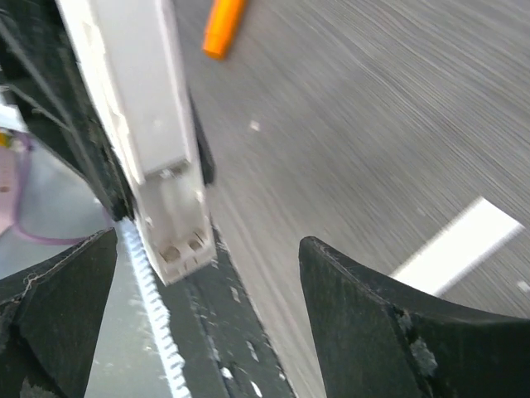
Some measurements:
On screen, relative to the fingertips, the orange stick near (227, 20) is higher.
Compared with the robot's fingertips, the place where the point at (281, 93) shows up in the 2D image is higher.
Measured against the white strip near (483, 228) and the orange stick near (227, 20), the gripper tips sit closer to the white strip.
